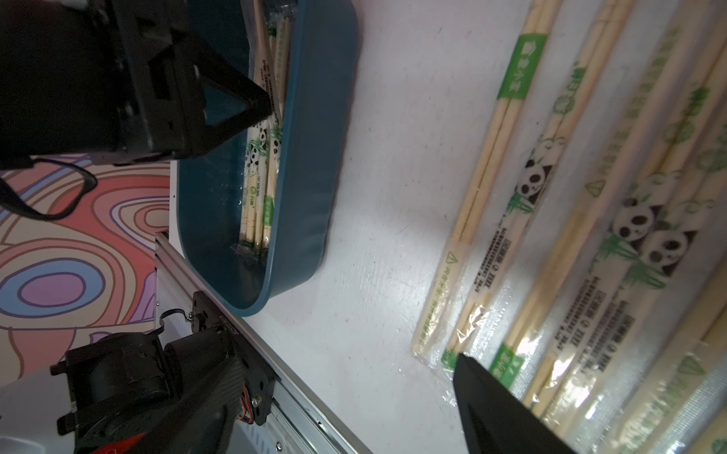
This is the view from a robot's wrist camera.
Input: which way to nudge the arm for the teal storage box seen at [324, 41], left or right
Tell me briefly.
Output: Looks like left.
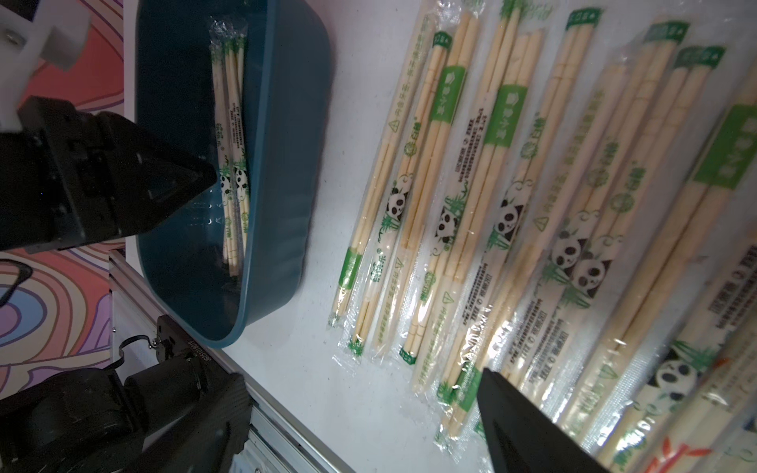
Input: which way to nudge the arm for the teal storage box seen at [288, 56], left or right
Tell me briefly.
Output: Looks like left.
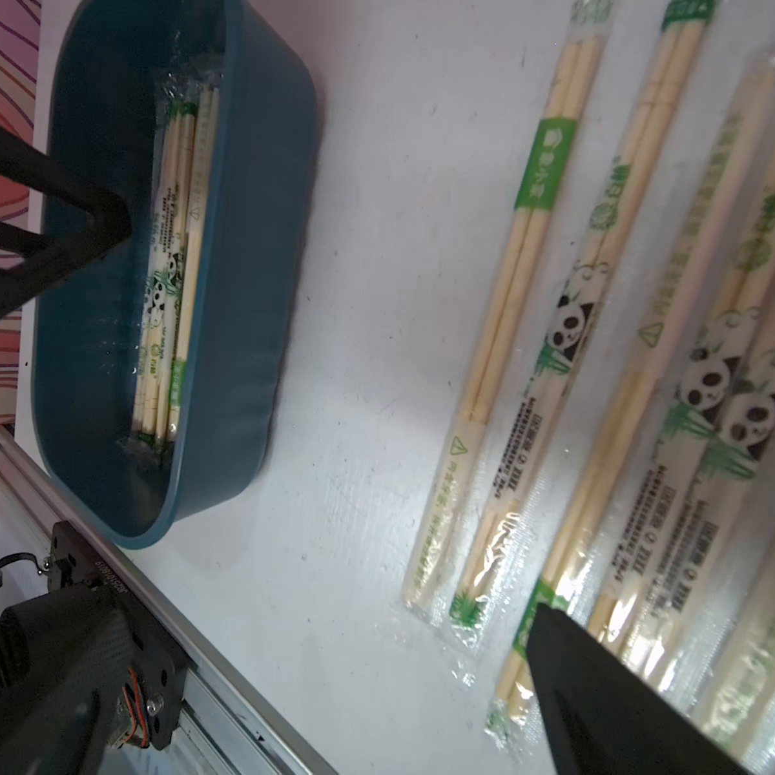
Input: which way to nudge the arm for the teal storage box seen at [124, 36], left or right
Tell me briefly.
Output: Looks like left.
